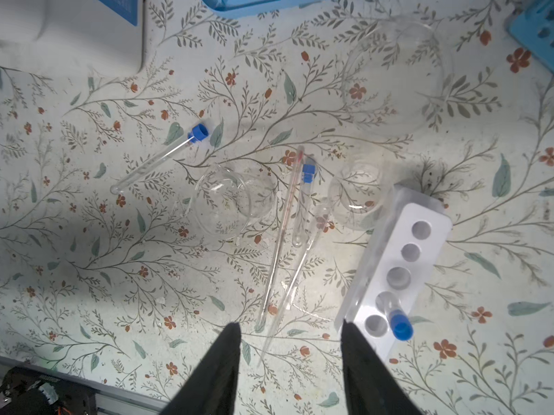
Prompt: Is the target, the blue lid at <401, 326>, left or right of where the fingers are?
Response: Right

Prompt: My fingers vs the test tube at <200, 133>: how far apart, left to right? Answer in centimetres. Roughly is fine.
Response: Left: 10 centimetres

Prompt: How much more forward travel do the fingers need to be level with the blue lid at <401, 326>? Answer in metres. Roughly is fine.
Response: 0.04 metres

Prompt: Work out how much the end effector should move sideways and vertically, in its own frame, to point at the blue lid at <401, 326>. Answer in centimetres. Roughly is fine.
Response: Right: 7 centimetres, then down: 5 centimetres

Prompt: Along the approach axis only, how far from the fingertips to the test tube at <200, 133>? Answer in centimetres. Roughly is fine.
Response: 21 centimetres

